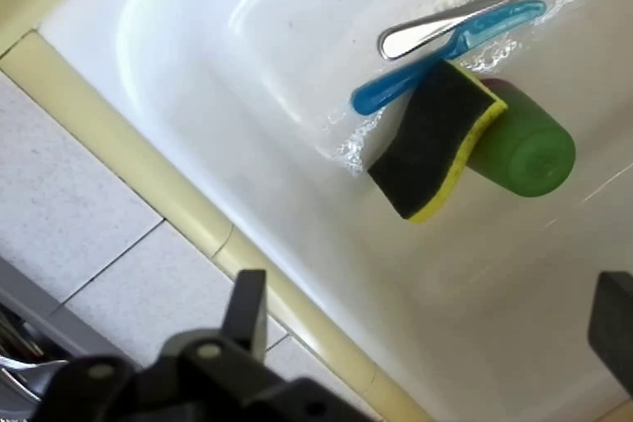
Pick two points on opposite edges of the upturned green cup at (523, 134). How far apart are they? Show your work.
Real size ≈ 6.6 cm
Endpoints: (495, 184), (540, 107)
Apparent size = √((540 − 495)² + (184 − 107)²) = 89 px
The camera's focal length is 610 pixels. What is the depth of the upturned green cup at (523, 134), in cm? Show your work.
Depth = focal length × real size / apparent size = 610 × 6.6 / 89 = 45.2 cm
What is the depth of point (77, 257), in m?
0.325
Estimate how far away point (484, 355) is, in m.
0.585
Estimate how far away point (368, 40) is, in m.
0.475
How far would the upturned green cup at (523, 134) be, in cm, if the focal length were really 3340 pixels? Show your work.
Depth = focal length × real size / apparent size = 3340 × 6.6 / 89 = 247.7 cm
